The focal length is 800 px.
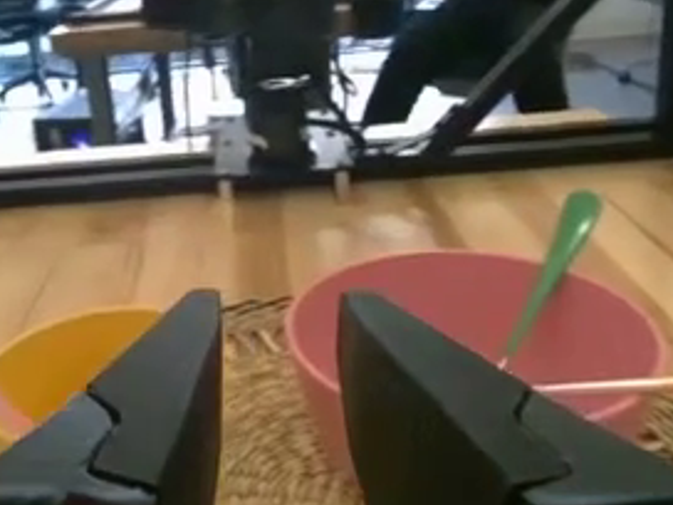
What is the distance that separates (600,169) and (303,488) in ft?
1.71

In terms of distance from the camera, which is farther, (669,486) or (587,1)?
(587,1)

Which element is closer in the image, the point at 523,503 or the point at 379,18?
the point at 523,503

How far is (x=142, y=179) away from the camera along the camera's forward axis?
0.76 meters

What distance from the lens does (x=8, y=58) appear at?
13.902 feet

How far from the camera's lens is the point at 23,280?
594 millimetres

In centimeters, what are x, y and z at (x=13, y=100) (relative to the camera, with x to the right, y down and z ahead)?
(-183.3, -86.1, 428.7)

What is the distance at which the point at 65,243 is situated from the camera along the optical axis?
662 mm

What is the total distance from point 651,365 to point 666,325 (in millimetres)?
185

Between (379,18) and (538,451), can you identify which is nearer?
(538,451)

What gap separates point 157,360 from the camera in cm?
8.1

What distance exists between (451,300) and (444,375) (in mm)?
336

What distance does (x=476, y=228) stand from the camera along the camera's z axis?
0.66 metres

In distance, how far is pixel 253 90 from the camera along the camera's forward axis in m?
0.73

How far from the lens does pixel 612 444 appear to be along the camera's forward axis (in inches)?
2.79

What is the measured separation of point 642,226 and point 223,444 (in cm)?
40.3

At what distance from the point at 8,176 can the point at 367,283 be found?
20.97 inches

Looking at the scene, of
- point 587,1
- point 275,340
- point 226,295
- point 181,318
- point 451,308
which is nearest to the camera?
point 181,318

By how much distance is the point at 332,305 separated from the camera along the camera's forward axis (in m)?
0.39

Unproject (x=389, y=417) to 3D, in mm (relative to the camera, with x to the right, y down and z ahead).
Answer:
(5, 17, 87)

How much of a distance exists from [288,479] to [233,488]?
2.5cm

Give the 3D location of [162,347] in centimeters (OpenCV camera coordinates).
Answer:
(-1.9, 1.0, 8.5)

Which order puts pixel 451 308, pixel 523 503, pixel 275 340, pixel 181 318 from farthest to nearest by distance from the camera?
pixel 275 340, pixel 451 308, pixel 181 318, pixel 523 503
